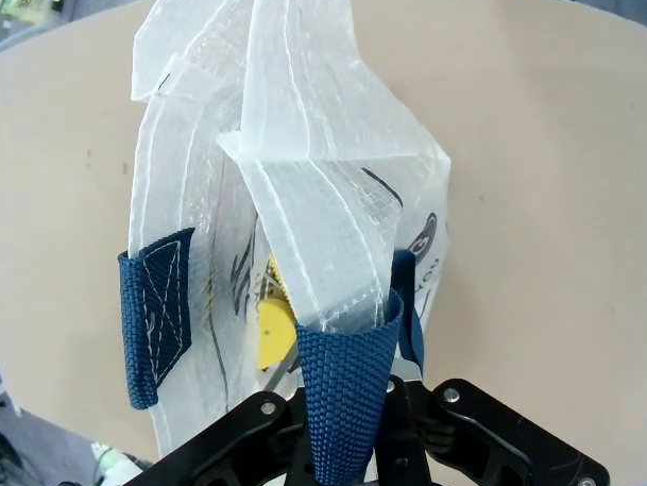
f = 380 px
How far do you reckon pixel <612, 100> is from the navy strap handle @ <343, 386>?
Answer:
15.6 inches
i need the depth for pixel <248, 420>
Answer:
3.6 inches
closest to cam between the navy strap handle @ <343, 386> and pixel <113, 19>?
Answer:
the navy strap handle @ <343, 386>
